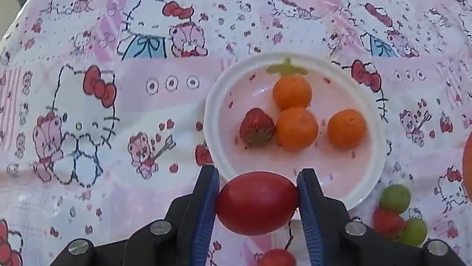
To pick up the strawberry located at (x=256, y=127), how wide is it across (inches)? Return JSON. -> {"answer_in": 1.4}
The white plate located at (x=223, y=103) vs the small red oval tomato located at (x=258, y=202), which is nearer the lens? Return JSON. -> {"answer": "small red oval tomato"}
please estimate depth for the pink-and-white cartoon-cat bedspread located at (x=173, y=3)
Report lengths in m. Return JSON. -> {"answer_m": 0.362}
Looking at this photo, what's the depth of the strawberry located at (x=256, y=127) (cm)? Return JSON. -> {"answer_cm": 26.7}
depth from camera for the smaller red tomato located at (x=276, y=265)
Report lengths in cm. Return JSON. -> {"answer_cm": 20.3}
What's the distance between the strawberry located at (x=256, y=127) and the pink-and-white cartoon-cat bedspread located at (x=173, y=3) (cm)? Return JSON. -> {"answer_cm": 22.3}
